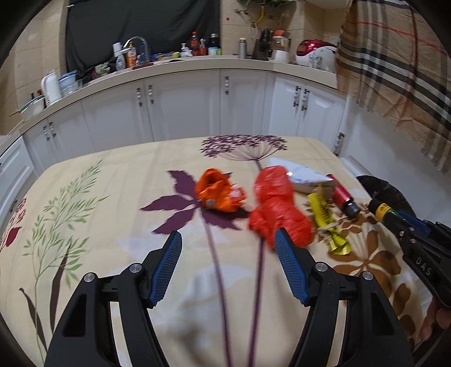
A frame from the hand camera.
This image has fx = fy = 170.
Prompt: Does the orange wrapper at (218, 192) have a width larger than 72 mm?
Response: No.

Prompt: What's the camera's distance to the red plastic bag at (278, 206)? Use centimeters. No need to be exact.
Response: 15 cm.

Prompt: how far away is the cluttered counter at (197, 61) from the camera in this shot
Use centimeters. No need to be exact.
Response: 74 cm.

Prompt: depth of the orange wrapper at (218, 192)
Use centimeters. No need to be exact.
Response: 19 cm.

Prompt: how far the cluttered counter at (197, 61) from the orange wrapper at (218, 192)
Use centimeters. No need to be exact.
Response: 90 cm.

